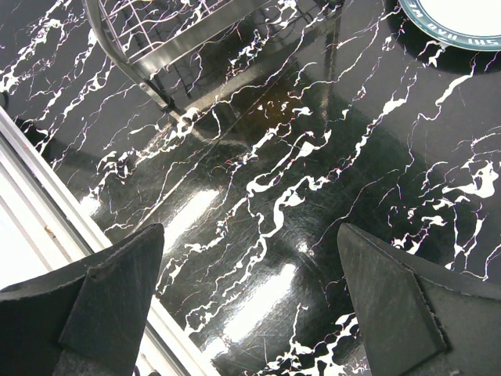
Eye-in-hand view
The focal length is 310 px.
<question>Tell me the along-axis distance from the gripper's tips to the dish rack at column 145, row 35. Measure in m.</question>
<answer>Approximately 0.373 meters.</answer>
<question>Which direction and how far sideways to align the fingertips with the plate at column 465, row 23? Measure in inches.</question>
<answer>9.6 inches right.</answer>
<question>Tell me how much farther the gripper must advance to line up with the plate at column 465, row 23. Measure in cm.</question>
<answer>Approximately 28.4 centimeters.</answer>
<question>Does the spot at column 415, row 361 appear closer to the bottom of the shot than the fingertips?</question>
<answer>Yes.</answer>
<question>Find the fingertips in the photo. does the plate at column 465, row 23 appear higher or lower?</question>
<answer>Higher.</answer>
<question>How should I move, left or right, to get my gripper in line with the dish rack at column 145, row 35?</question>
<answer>Left.</answer>
